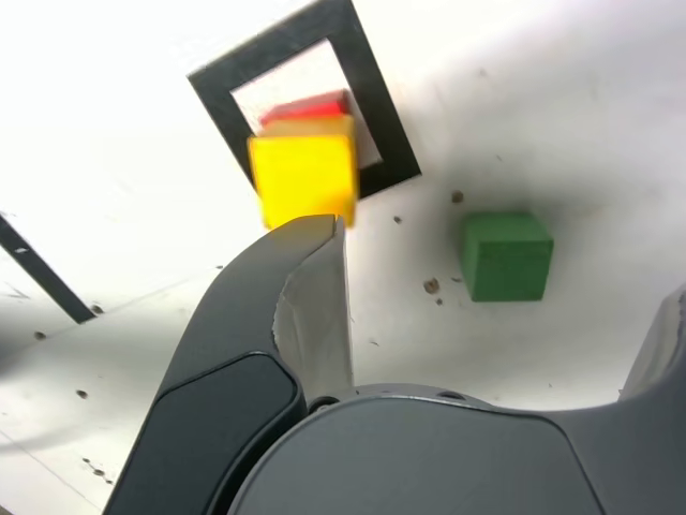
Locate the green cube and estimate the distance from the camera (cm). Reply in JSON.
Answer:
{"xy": [506, 254], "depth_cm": 22.6}

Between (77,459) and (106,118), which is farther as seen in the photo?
(77,459)

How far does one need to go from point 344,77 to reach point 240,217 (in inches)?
4.23

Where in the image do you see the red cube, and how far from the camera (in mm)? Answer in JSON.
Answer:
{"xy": [311, 107], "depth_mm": 199}

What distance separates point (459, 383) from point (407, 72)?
0.760 ft

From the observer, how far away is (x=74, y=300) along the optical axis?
0.315 meters

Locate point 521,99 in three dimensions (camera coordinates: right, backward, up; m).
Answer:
(0.098, -0.223, 0.085)

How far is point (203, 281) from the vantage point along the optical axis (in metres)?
0.298

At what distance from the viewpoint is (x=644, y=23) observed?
202 millimetres

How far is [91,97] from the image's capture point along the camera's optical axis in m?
0.239

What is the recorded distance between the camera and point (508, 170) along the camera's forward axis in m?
0.243

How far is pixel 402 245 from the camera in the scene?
0.893 feet

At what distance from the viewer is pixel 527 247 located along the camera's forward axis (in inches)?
8.75

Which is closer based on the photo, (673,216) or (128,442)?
(673,216)

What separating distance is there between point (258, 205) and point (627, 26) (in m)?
0.217

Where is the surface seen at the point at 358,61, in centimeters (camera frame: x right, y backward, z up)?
(1.0, -22.0, 10.4)

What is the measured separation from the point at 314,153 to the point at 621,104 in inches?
6.88

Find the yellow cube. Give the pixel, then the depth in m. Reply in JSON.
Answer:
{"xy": [304, 177], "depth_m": 0.168}

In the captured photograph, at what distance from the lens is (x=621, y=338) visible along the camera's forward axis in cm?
29.6

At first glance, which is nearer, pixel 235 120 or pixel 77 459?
pixel 235 120
